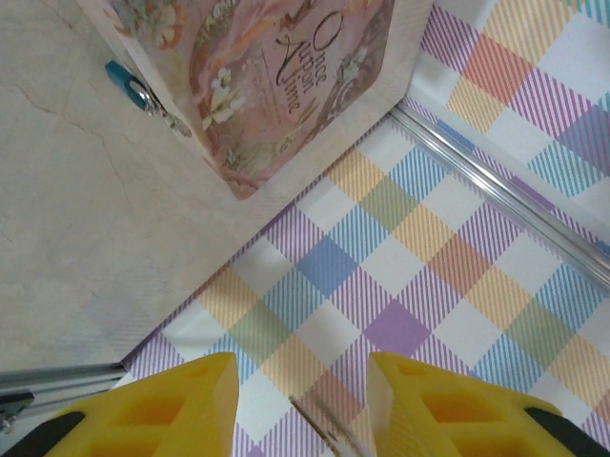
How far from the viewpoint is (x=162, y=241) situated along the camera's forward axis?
44.5 centimetres

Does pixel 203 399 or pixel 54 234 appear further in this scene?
pixel 54 234

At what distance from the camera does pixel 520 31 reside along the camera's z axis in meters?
0.48

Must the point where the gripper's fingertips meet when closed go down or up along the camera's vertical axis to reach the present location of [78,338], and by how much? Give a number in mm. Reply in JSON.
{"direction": "down", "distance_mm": 99}

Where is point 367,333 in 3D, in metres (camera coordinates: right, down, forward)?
(0.123, 0.189, 0.679)

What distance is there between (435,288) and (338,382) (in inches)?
9.71

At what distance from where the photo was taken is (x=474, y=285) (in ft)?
2.27

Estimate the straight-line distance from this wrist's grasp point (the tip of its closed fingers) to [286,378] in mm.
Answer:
618

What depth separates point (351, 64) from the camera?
28.8 centimetres

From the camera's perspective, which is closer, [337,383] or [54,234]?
[54,234]

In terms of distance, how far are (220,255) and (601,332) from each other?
0.68 meters

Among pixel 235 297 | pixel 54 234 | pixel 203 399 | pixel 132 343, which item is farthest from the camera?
pixel 235 297

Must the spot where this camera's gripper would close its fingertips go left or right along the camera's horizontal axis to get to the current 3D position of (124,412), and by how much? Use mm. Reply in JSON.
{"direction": "left", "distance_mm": 32}

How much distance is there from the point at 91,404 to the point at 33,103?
0.22m

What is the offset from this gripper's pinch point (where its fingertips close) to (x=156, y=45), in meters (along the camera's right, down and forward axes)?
(-0.059, -0.111, 0.059)

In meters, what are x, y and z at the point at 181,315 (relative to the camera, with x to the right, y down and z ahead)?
(-0.223, 0.163, 0.707)

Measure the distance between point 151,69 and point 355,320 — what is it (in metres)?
0.60

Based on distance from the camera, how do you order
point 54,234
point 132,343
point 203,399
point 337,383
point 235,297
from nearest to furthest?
point 203,399, point 54,234, point 132,343, point 337,383, point 235,297

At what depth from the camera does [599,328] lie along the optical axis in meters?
0.65

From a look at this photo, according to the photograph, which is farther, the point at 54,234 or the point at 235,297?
the point at 235,297

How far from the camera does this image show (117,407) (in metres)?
0.07

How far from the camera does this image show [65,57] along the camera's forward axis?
0.706ft

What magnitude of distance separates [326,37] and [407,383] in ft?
0.74

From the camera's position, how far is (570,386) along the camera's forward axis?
0.63 metres

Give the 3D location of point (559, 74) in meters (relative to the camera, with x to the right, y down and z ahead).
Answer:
(0.340, -0.204, 0.486)

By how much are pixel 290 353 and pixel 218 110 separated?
21.68 inches

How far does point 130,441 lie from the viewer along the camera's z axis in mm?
59
